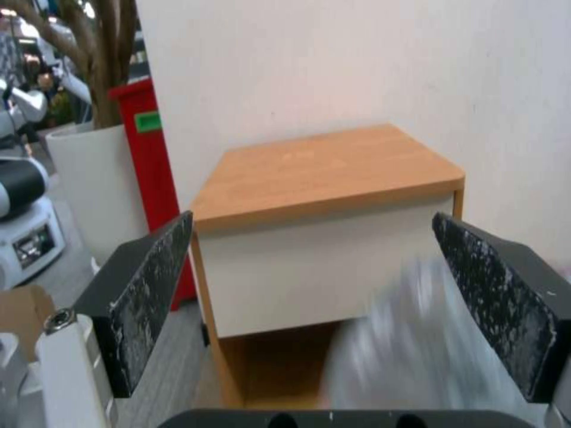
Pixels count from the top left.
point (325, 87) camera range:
26.5 in
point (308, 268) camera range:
16.8 in
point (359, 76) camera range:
26.3 in
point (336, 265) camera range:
16.7 in
